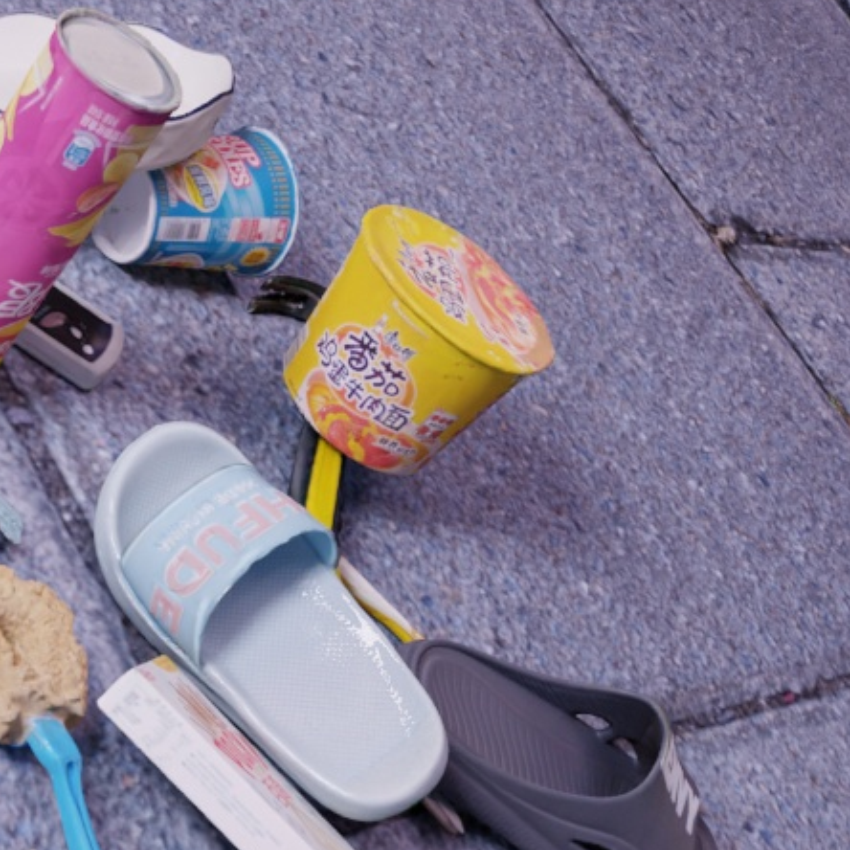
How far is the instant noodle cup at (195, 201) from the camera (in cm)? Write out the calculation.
Opposite edges: (96, 224), (299, 224)
True size across the view ≈ 12.9 cm
Size in the image = 299 - 96 = 203 px
Focal length ≈ 1760 px
Distance from the camera = focal length · true size / size in the image = 1760 · 12.9 / 203 = 111.8 cm
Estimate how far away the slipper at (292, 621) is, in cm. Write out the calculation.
Opposite edges: (113, 463), (438, 782)
True size across the view ≈ 23.0 cm
Size in the image = √((438 - 113)² + (782 - 463)²) = 455 px
Distance from the camera = focal length · true size / size in the image = 1760 · 23.0 / 455 = 89.0 cm
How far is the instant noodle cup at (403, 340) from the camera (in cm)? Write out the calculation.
Opposite edges: (318, 435), (494, 259)
True size across the view ≈ 14.9 cm
Size in the image = √((494 - 318)² + (435 - 259)²) = 249 px
Distance from the camera = focal length · true size / size in the image = 1760 · 14.9 / 249 = 105.3 cm
